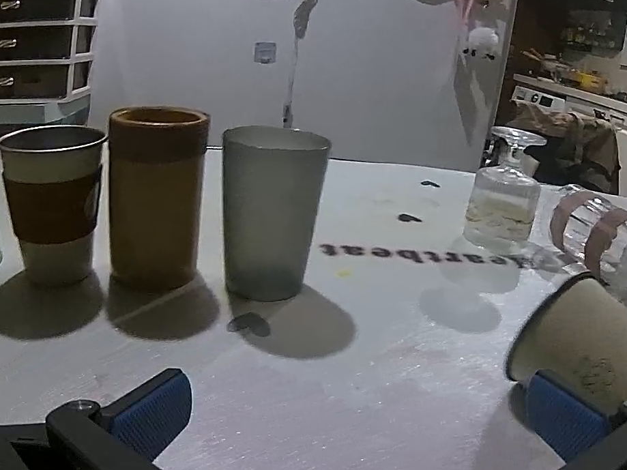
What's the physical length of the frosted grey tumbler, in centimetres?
Maybe 12.6 cm.
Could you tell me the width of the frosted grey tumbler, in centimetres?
Probably around 6.3 cm.
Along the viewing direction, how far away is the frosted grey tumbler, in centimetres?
Roughly 31.4 cm.
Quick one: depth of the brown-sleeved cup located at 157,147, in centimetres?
It's roughly 30.1 cm from the lens.
